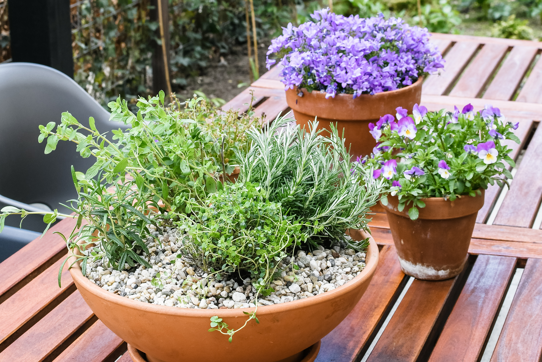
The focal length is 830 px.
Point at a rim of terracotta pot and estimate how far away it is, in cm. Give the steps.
Location: (232, 311)
Endpoints: (74, 279), (373, 272)
Apparent size = sqrt((373 - 74)^2 + (279 - 272)^2) = 299 px
Real size: about 31.0 cm
Distance = focal length * real size / apparent size = 830 * 31.0 / 299 = 86.1 cm
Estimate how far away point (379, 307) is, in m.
1.059
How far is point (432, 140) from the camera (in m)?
1.101
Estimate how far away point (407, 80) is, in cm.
125.9
